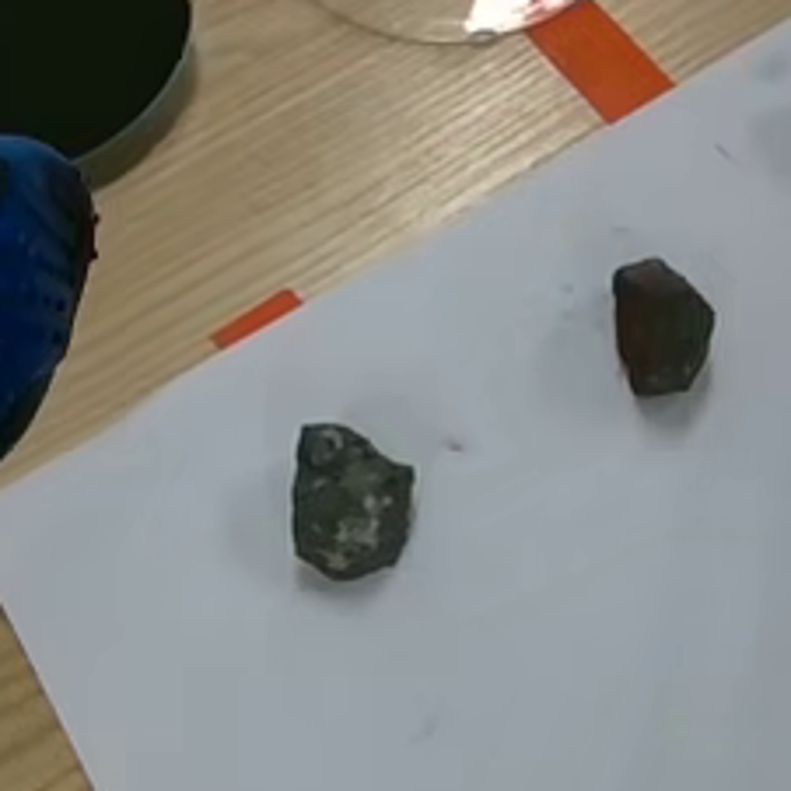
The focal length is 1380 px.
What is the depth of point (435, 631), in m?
0.26
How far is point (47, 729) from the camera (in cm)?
24.9
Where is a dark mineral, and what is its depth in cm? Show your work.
Location: (348, 488)
Endpoints: (345, 580), (357, 437)
Size in pixels = √((357 − 345)² + (580 − 437)²) = 144 px
Physical size ≈ 2.7 cm
Distance = focal length × physical size / size in pixels = 1380 × 2.7 / 144 = 25.9 cm
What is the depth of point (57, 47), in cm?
33.0
